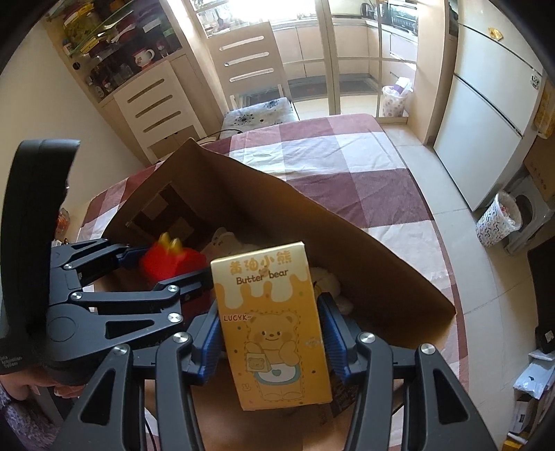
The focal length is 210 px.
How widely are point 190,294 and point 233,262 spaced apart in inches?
2.17

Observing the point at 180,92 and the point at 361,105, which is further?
the point at 361,105

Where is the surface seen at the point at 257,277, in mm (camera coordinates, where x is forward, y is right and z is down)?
(94, -7, 17)

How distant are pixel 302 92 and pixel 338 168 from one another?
170.8 centimetres

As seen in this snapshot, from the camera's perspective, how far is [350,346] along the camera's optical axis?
73 millimetres

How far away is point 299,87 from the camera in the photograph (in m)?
1.509

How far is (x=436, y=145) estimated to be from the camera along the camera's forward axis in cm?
108.0

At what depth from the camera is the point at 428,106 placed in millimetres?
942

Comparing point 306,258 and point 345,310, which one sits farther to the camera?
point 345,310

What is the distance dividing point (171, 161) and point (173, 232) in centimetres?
7.8

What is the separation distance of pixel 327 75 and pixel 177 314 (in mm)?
1500

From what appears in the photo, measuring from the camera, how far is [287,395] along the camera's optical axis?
0.083 m

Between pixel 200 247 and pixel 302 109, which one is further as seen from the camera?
pixel 302 109

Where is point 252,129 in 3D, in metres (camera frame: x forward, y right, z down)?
(0.905, -0.099, -0.521)

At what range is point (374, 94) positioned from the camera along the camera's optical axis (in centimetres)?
148.5

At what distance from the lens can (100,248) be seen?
13.9cm

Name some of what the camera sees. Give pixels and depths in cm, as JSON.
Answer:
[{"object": "yellow Butter bear carton", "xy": [273, 329], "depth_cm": 9.0}]

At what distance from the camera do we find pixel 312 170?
333 millimetres
